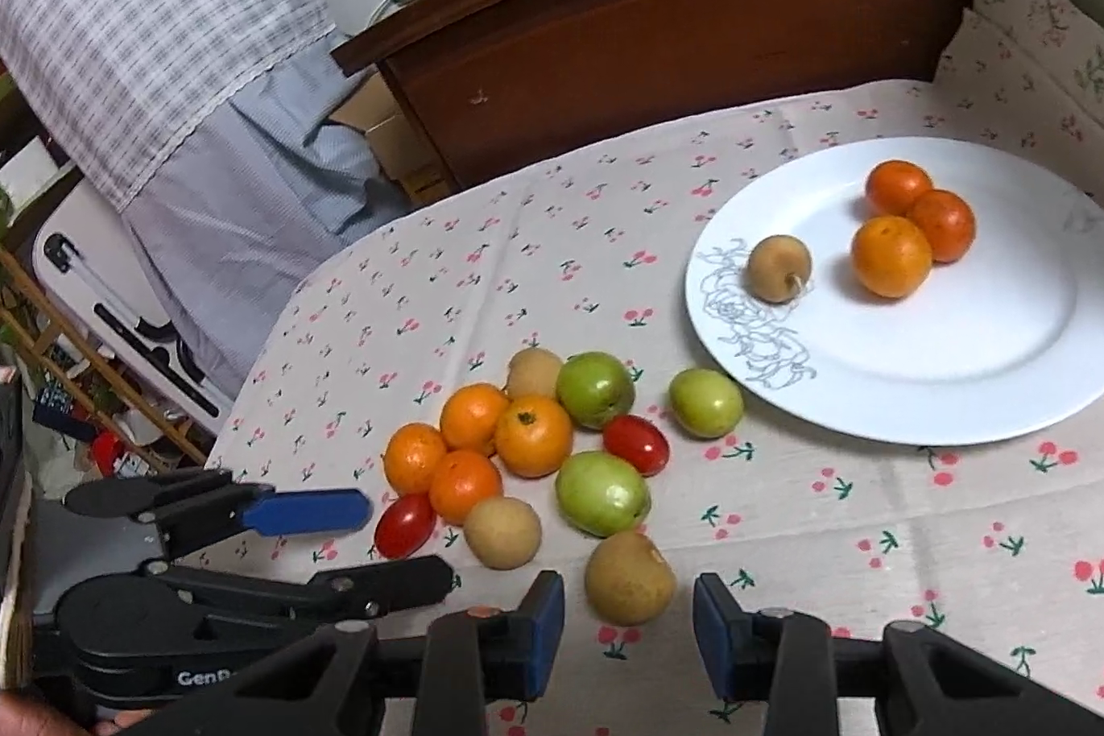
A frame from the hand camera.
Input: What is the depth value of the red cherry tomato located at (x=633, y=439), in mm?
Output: Its depth is about 217 mm.
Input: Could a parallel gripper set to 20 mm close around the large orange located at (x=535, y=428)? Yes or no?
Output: no
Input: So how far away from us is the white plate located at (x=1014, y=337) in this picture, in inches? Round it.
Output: I'd estimate 8 in.
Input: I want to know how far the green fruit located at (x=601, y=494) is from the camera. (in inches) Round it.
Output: The depth is 8 in.
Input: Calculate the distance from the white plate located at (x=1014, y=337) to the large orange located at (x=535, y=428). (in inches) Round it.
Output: 8 in or so.
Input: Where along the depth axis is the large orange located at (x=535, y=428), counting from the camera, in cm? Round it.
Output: The camera is 23 cm from the large orange located at (x=535, y=428).
